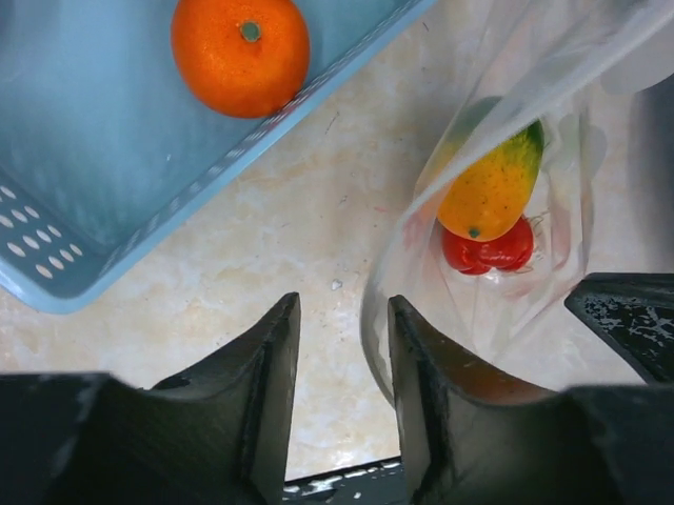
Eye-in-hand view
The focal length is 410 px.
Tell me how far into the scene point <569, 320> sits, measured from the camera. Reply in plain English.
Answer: Close to 41.0 cm.
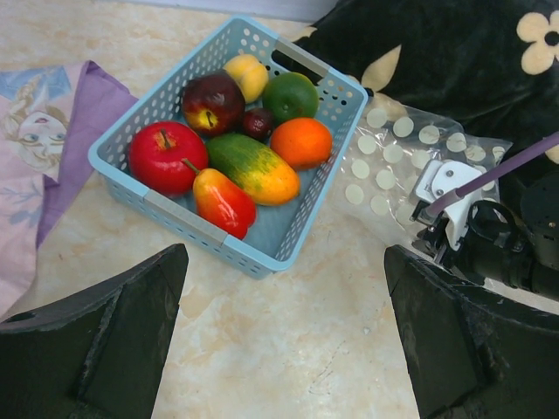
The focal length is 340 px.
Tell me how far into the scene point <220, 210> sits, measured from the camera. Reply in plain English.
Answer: Close to 33.8 cm.
